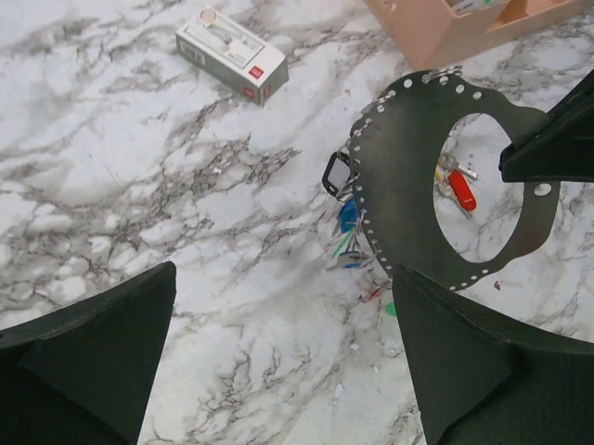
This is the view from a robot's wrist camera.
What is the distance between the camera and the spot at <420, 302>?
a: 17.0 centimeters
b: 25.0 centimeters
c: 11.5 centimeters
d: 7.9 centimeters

c

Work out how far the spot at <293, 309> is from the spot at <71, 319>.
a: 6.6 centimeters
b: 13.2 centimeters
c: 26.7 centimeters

c

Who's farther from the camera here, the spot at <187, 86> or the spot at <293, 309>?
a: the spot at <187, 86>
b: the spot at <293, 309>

a

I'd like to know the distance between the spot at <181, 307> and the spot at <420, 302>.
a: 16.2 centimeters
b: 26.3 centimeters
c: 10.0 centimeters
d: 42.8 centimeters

b

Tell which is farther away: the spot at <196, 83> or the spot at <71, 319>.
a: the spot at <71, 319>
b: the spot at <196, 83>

b

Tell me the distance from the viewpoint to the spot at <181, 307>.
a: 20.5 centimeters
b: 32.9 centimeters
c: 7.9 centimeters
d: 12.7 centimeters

b

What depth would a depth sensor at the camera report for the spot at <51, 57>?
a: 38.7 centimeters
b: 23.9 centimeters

a

